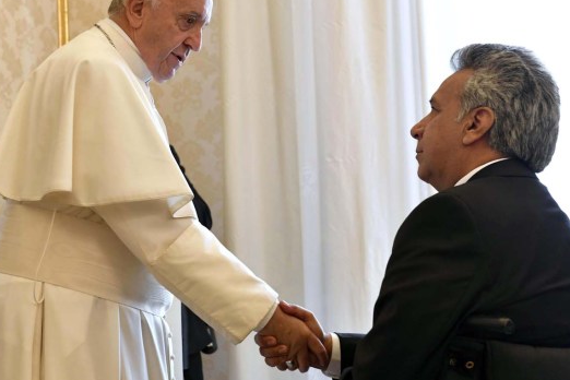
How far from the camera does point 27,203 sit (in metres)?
2.63

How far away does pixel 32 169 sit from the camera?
2.59 metres

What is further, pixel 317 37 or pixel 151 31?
pixel 317 37

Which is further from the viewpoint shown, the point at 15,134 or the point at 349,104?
the point at 349,104

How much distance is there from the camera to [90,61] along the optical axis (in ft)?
8.55

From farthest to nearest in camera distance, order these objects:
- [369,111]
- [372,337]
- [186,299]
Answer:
[369,111] → [186,299] → [372,337]

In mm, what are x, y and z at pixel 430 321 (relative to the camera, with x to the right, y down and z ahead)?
(320, 289, 2073)

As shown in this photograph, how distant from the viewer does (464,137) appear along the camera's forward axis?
7.74ft

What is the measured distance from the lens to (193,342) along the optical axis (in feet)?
13.2

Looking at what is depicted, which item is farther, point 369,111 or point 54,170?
point 369,111

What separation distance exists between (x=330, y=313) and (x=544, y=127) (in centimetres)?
225

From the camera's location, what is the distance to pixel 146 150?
8.35 feet

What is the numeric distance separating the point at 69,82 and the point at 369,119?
203cm

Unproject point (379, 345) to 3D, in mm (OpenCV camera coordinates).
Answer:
(214, 352, 2138)

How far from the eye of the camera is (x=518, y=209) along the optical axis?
2185mm

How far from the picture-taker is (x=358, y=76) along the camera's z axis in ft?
14.4

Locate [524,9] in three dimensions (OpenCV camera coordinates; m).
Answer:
(1.09, -0.82, 4.29)

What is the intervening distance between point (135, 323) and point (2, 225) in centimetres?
48

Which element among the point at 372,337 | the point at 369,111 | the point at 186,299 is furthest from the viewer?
the point at 369,111

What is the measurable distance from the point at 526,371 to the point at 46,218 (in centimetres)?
135

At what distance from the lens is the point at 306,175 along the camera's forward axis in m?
4.47

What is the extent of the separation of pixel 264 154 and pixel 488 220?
2.48 meters

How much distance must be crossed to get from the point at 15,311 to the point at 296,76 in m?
2.29
